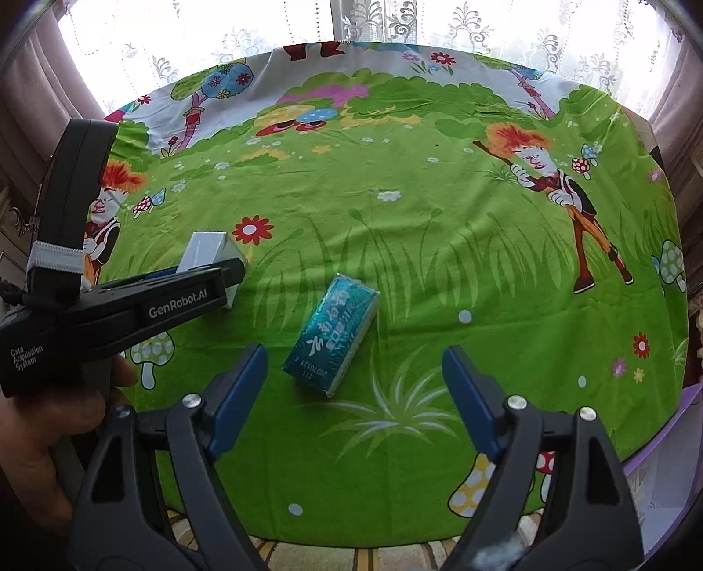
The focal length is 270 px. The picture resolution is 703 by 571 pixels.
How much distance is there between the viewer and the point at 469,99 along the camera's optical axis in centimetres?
32.2

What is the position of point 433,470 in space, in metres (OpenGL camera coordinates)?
(0.049, -0.124, -0.131)

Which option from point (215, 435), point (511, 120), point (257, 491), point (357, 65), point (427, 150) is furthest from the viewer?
point (357, 65)

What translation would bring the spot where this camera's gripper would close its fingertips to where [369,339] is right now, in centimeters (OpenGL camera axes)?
(0.8, -0.7, -4.6)

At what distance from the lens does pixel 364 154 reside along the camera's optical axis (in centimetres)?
26.7

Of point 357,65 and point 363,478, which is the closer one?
point 363,478

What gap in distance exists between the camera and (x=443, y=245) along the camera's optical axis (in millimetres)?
206

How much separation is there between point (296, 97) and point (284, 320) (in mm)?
356

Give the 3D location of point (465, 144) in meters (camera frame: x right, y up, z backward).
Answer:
(0.129, 0.151, -0.274)

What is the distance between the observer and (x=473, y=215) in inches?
8.72

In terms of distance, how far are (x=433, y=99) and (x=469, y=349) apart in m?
0.342

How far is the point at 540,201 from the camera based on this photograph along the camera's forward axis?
0.227 m

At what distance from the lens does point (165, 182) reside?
0.283 metres

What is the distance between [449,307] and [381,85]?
35.0cm

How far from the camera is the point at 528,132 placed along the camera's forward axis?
29.1 cm

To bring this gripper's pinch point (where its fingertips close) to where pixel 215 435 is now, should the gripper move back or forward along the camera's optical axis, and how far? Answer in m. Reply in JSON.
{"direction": "back", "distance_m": 0.065}

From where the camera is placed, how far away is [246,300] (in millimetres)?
194

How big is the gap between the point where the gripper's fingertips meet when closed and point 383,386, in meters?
0.050

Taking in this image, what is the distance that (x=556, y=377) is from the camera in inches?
5.85

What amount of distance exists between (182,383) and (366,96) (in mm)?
410

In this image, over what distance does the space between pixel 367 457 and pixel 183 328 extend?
0.556 feet

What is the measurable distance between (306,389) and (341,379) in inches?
1.04

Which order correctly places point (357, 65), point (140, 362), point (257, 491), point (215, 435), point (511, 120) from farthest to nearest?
point (357, 65) > point (511, 120) > point (140, 362) > point (257, 491) > point (215, 435)

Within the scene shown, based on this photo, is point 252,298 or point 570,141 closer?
point 252,298

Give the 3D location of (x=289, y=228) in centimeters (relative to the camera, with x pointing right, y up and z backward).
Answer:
(-5.7, 3.9, -22.5)

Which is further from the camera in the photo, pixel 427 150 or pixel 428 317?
pixel 427 150

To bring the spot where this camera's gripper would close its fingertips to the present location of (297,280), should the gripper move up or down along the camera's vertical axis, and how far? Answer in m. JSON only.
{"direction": "up", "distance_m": 0.031}
